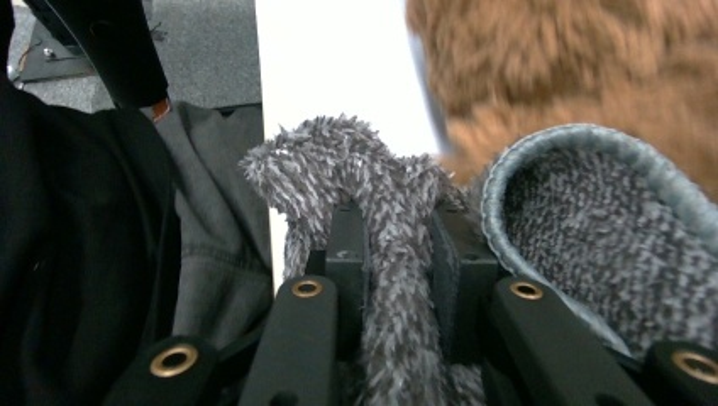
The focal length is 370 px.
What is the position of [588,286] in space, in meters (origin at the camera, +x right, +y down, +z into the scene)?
(0.055, 0.020, 0.088)

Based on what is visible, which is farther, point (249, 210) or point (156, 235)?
point (249, 210)

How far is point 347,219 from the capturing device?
3.43 inches

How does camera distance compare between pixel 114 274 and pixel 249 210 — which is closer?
pixel 114 274

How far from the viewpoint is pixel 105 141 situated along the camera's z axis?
27.4 cm

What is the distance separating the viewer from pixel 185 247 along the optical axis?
0.244 m

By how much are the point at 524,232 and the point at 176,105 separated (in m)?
0.336

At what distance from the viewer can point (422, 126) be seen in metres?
0.186

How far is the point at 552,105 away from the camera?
0.152 m

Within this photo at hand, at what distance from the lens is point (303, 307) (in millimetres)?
62

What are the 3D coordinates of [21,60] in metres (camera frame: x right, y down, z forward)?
(-1.012, -0.429, 1.099)

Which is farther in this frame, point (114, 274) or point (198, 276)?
point (198, 276)

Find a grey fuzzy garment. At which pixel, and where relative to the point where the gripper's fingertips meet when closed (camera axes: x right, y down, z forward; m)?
[393,246], offset (-0.001, 0.003, -0.029)

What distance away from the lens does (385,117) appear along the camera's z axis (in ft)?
0.619

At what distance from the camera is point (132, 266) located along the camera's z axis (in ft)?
0.714

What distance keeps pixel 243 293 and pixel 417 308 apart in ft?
0.683

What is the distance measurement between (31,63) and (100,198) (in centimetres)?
126.6

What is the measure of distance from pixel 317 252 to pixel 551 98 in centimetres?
12.6
